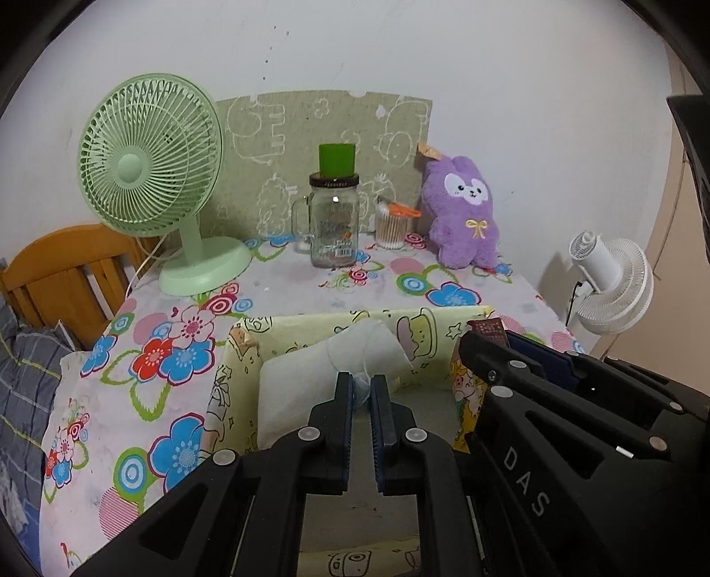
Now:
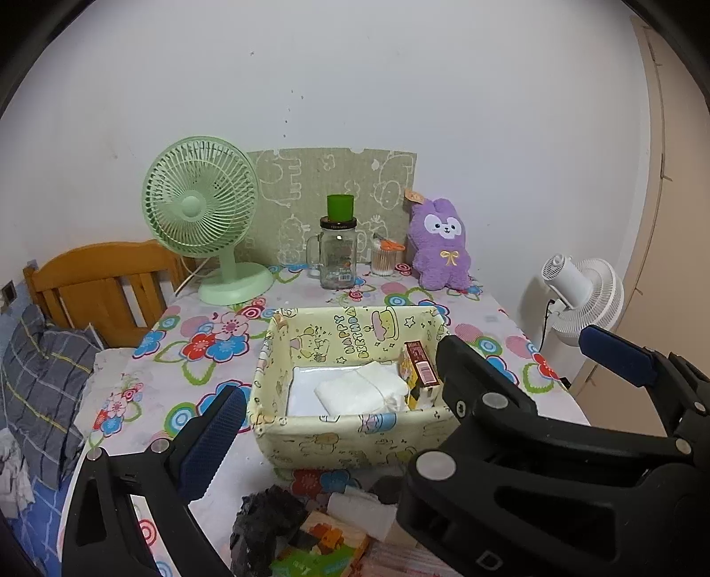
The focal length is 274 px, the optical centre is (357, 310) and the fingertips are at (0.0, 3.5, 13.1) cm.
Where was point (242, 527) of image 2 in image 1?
out of view
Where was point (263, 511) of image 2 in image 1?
out of view
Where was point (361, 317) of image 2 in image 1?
[380, 326]
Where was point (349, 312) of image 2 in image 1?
[359, 319]
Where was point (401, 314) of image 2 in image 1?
[443, 321]
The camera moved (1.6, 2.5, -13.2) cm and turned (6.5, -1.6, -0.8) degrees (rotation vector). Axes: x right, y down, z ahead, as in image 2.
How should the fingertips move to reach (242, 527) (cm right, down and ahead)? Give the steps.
Same point in image 1: out of view, so can't triangulate
Depth ~ 15.5 cm
Right of the camera ~ -9.4 cm
Down from the camera ~ 17.6 cm
From the fingertips = (right, down, depth) - fingertips = (-9.4, 17.6, 15.5) - (0.0, 3.5, 13.1) = (-9.4, 14.1, 2.4) cm
If I closed now, would that point be between the fingertips? no
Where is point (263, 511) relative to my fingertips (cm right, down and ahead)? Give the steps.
Same point in image 1: out of view, so can't triangulate
Depth ~ 16.8 cm
Right of the camera ~ -7.7 cm
Down from the camera ~ 16.4 cm
From the fingertips = (right, down, depth) - fingertips = (-7.7, 16.4, 16.8) - (0.0, 3.5, 13.1) = (-7.7, 12.9, 3.7) cm
If I closed now, would that point be between the fingertips? no
